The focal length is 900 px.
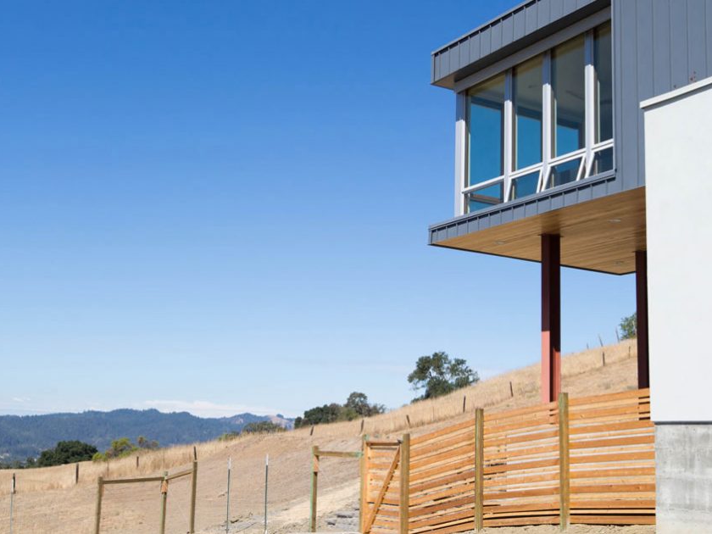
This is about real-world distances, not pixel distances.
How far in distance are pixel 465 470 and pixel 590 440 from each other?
251 cm

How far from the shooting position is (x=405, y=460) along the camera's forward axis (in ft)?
50.9

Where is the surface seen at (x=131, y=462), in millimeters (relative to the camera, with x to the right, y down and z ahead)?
(-10402, 9066, 41541)

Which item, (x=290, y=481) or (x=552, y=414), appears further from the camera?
(x=290, y=481)

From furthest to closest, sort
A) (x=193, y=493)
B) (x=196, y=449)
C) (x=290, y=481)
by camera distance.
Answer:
(x=196, y=449) → (x=290, y=481) → (x=193, y=493)

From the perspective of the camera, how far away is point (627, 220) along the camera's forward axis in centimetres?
1620

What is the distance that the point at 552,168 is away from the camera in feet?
52.9

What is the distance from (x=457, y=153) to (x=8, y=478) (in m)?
31.2

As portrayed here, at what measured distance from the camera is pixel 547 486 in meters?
13.4

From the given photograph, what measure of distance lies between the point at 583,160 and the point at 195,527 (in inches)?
602

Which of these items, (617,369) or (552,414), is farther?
(617,369)

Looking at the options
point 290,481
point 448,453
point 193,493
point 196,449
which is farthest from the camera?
point 196,449

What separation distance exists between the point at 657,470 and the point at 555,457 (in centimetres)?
288

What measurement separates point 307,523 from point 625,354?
867 inches

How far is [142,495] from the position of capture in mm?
34070

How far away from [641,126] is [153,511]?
20660 mm

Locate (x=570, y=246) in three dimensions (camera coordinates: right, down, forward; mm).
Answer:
(4446, -431, 18589)

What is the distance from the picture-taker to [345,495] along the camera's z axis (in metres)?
24.1

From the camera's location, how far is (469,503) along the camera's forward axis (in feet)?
47.1

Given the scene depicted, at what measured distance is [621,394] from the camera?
1245 cm

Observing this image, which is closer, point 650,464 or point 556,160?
point 650,464

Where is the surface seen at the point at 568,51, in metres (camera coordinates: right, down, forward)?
(3.86, -3.92, 16.26)

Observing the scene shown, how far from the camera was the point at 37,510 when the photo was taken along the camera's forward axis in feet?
102
